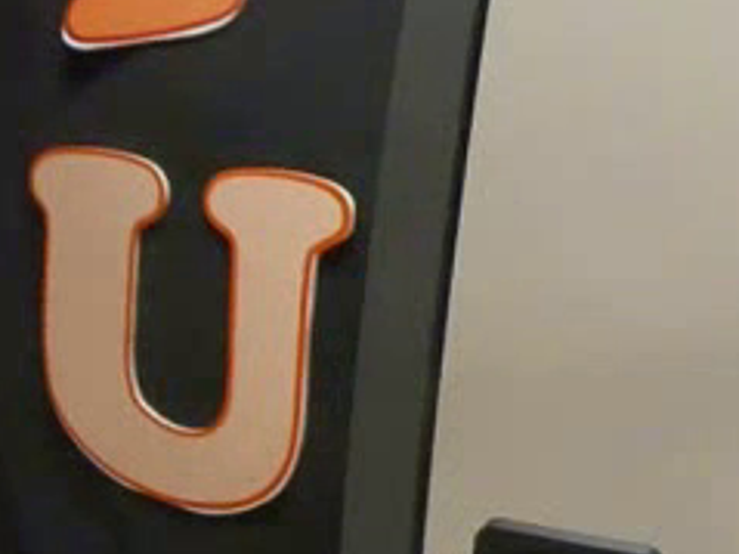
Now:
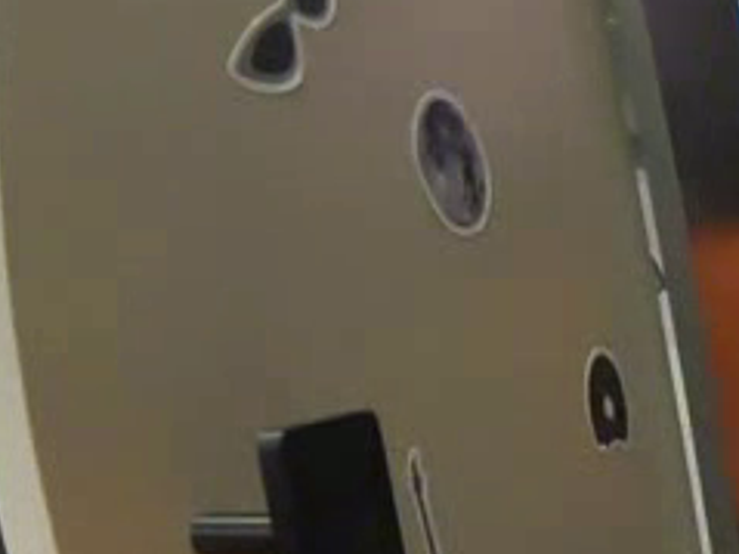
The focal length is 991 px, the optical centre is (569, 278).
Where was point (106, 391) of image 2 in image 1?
moved
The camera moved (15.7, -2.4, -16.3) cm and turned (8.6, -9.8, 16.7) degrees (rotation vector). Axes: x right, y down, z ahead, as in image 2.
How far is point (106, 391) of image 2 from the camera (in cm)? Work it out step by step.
Same point in image 1: it moved, so can't triangulate
Estimated depth ≈ 14.1 cm
